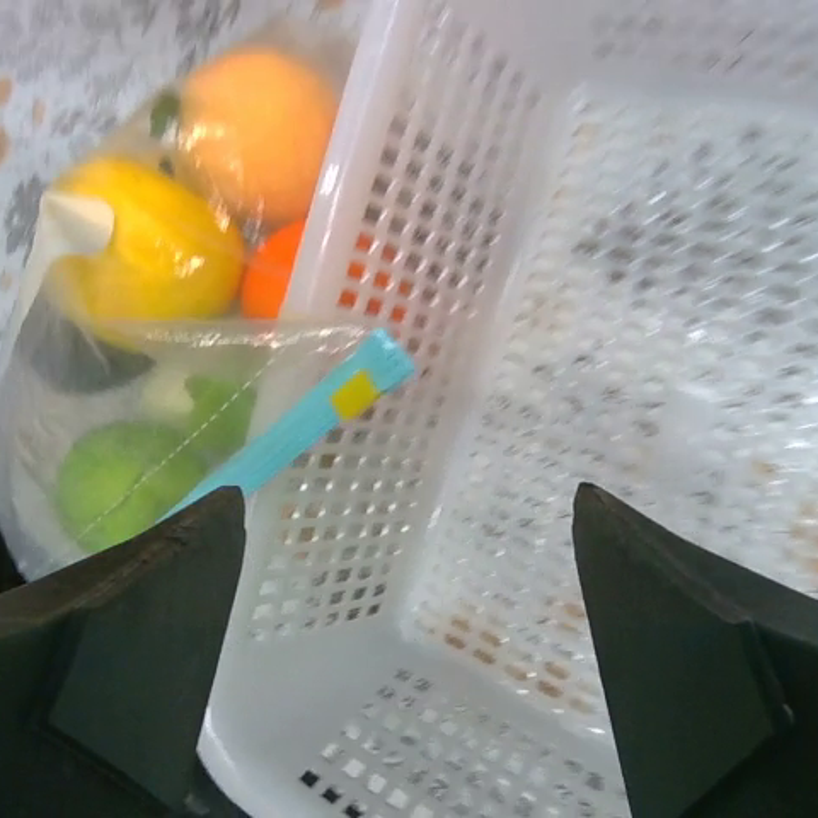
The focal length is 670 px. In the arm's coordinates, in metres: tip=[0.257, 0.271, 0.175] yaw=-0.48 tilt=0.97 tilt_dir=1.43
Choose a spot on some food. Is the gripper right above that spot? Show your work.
Food: pixel (256, 109)
Where the gripper would land: (575, 466)
Offset right in the image ≈ -0.104 m
Offset up in the image ≈ 0.142 m
Image right, in the arm's axes = (cos(yaw), sin(yaw)) = (cos(-0.48), sin(-0.48)) = (0.887, -0.462)
Image up, in the arm's axes = (-sin(yaw), cos(yaw)) = (0.462, 0.887)
Move = offset right · image right + offset up · image up = -0.104 · (0.887, -0.462) + 0.142 · (0.462, 0.887) = (-0.027, 0.174) m
Target = tip + move = (0.257, 0.271) + (-0.027, 0.174) = (0.230, 0.445) m
Distance to move = √((-0.027)² + 0.174²) = 0.176 m
Lined up (within 0.02 m)? 0.176 ≥ 0.02, so no
